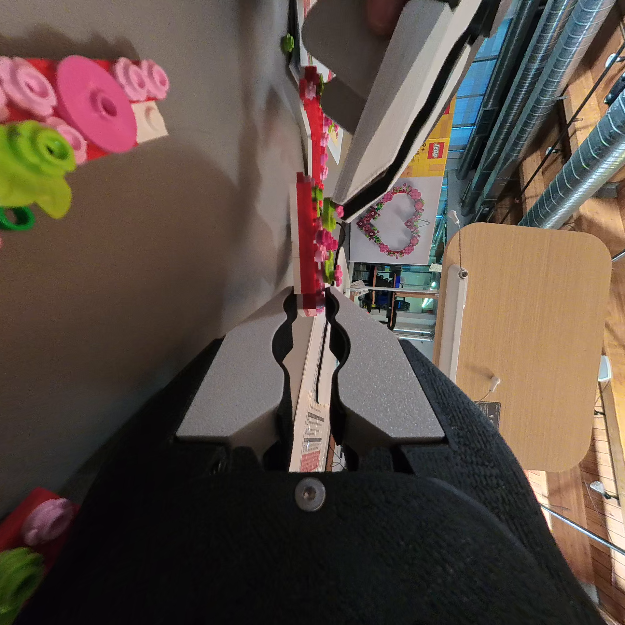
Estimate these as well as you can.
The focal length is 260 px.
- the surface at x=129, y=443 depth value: 2.5 inches
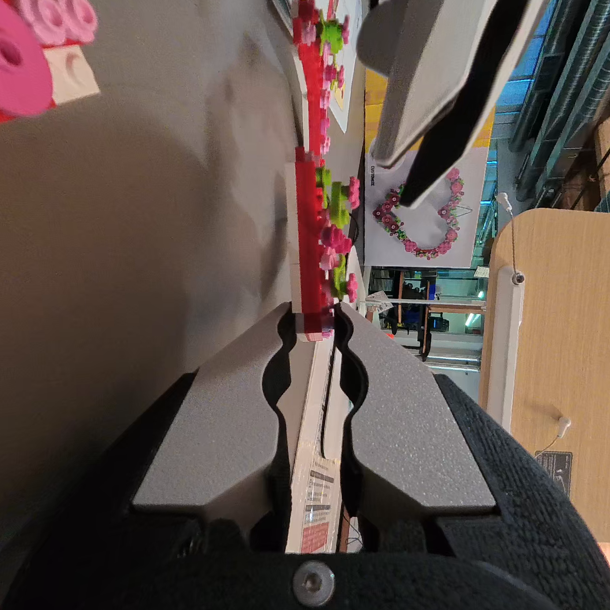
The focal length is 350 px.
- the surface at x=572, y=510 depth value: 2.3 inches
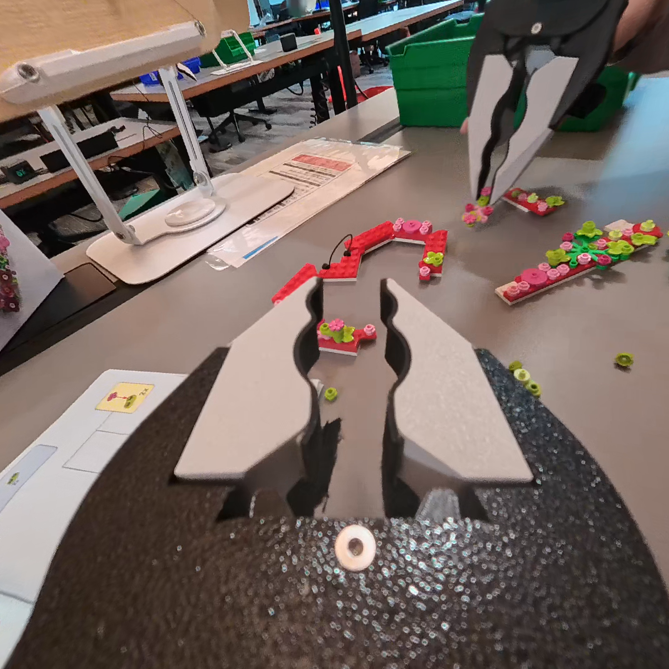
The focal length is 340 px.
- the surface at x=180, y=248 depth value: 14.4 inches
